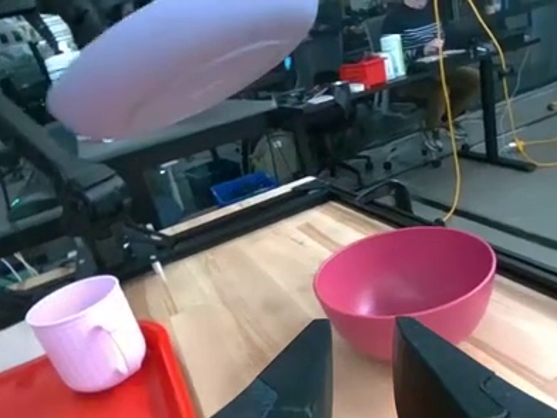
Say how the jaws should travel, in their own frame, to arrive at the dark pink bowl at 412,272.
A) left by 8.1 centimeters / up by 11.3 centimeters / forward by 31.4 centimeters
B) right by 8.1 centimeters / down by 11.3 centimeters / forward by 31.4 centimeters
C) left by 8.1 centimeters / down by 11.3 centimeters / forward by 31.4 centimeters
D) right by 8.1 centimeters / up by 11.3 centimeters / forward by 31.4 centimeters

B)

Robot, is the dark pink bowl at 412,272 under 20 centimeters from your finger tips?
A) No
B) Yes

A)

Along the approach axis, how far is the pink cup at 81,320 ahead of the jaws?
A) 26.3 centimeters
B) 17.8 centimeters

A)

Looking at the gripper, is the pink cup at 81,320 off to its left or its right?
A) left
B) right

A)

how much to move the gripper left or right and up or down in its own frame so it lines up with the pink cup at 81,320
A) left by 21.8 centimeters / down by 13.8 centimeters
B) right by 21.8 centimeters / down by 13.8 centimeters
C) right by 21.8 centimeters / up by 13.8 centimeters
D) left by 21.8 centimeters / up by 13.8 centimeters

A)

